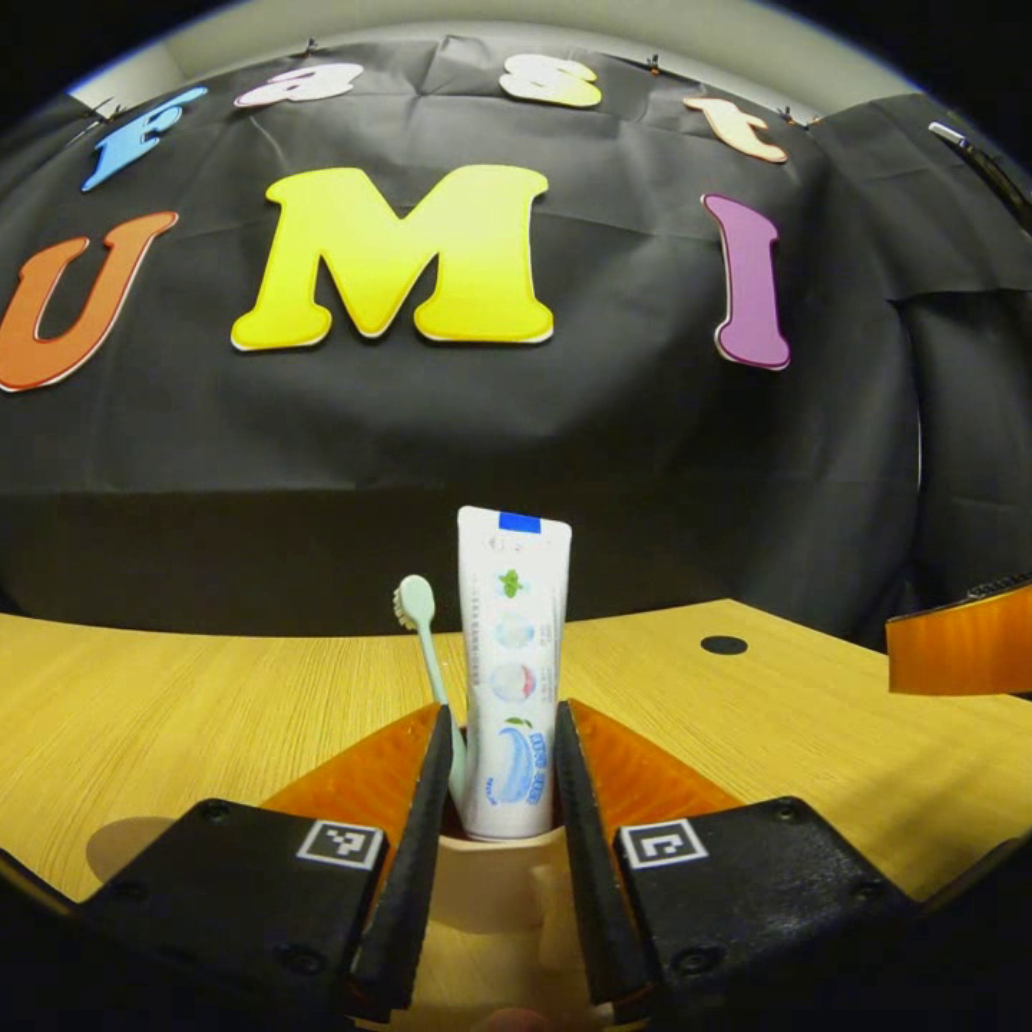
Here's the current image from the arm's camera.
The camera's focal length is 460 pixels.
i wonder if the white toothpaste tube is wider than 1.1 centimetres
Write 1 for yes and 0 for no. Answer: 1
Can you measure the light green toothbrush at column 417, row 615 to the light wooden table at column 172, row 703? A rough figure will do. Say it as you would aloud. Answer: twenty-five centimetres
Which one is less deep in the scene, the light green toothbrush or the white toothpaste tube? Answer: the white toothpaste tube
